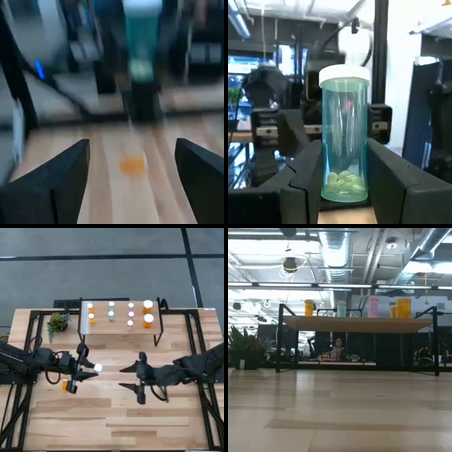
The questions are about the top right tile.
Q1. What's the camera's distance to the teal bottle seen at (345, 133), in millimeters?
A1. 98 millimeters

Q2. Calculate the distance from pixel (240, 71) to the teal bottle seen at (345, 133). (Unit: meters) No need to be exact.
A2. 4.24 meters

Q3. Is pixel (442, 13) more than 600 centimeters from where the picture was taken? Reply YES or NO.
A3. NO

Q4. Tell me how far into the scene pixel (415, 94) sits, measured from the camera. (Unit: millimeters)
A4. 3407 millimeters

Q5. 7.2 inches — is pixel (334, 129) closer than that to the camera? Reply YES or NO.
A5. YES

